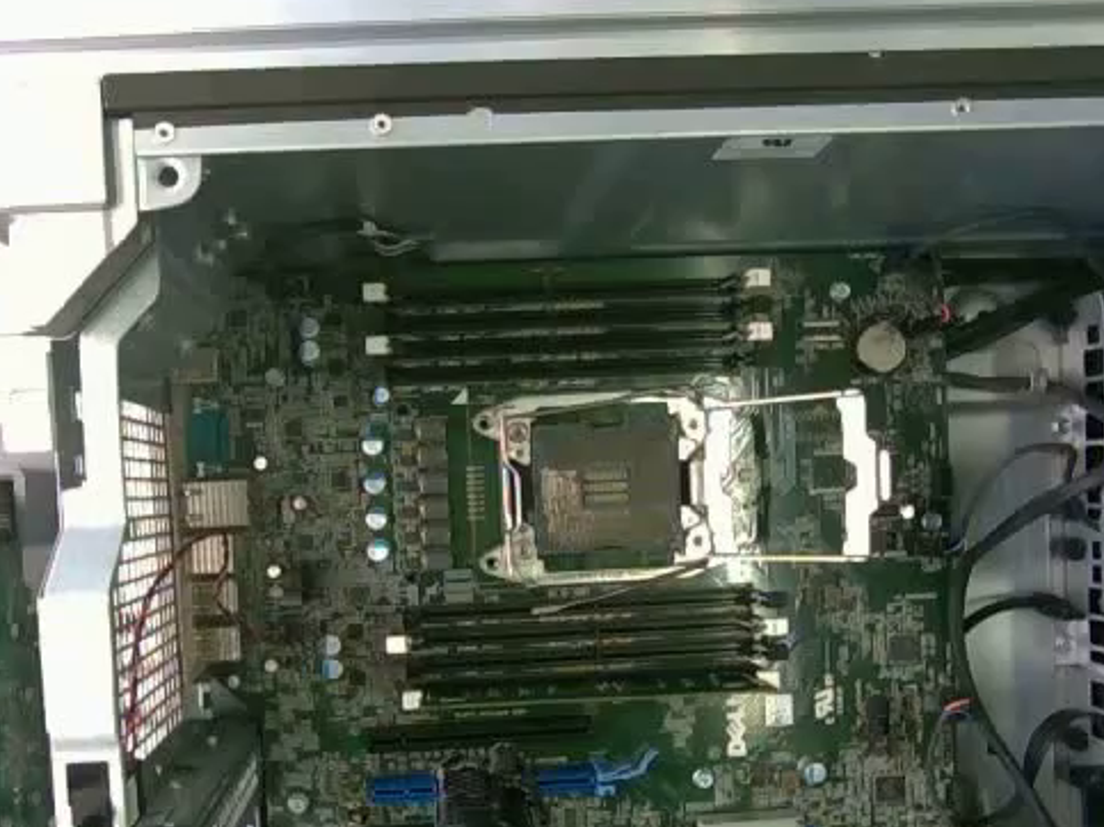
In reality, the square chip near (609, 469) is 5.8 cm wide.
